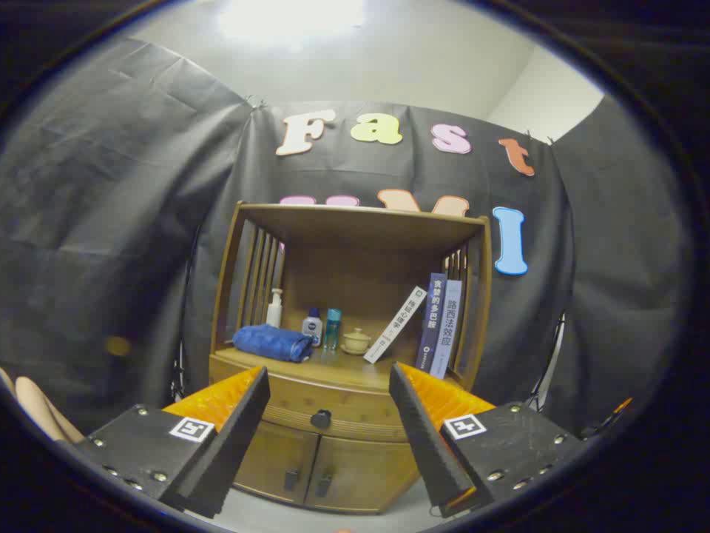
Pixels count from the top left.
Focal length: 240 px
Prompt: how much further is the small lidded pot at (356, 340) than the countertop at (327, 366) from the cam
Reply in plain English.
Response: The distance from the camera to the small lidded pot at (356, 340) exceeds that to the countertop at (327, 366) by 0.137m.

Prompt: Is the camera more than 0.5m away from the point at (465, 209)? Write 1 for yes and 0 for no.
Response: 1

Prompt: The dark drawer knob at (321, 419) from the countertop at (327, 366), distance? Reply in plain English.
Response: The direct distance between the dark drawer knob at (321, 419) and the countertop at (327, 366) works out to 0.173m.

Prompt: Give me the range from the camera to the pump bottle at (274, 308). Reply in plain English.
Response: The distance between the camera and the pump bottle at (274, 308) comes out to 0.696m.

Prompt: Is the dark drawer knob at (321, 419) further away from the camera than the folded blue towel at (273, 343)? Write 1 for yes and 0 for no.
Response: 0

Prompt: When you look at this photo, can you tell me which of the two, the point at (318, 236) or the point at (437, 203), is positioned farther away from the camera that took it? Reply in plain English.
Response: From the camera's viewpoint, the farther of the point at (318, 236) and the point at (437, 203) is the point at (437, 203).

